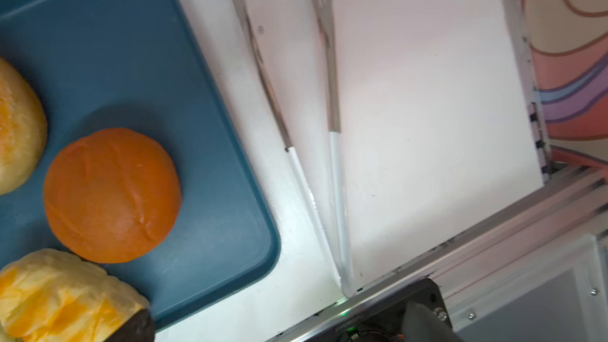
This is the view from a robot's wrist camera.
Check whether the golden pastry located at (58, 303) lies right of the TCP. Return a boolean.
false
Please report the up or down distance, in the wrist camera image, between the gripper's pointing line and the blue tray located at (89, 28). No need to be exact. Tell me briefly.
Looks like 9 cm up.
What is the projected distance from the fingertips to the golden pastry located at (58, 303) along the approach direction? No need to be exact. Tell me briefly.
7 cm from the fingertips.
Is the blue tray on the left or right of the gripper as seen in the photo? Answer in a sentence.
For the blue tray, it's left.
how far is the blue tray in front of gripper along the direction its pointing
No need to be exact. Answer in a sentence.
The blue tray is 17 cm ahead.
